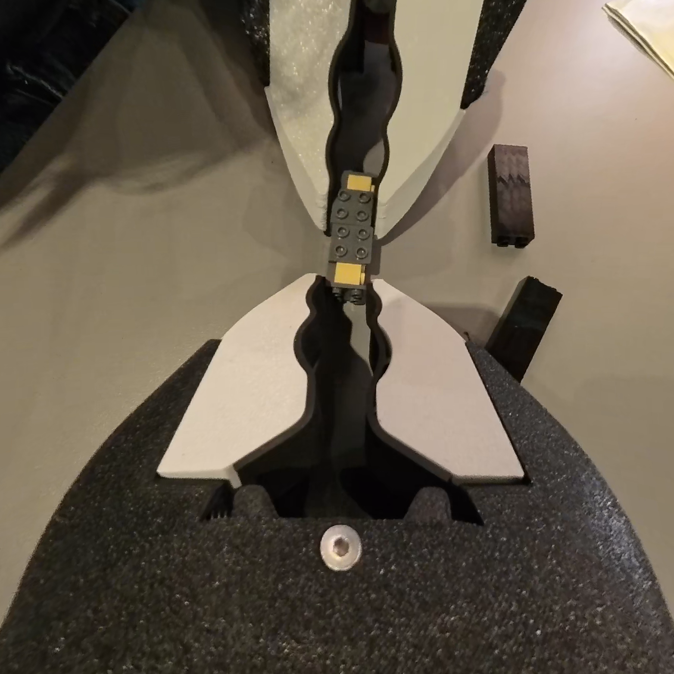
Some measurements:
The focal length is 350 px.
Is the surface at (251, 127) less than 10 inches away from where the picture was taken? yes
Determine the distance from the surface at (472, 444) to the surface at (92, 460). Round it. 3 inches
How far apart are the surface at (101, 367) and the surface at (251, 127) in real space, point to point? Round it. 5 inches
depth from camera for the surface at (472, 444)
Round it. 3 inches
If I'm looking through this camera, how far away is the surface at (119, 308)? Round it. 6 inches
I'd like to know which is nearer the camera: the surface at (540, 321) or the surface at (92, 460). the surface at (92, 460)
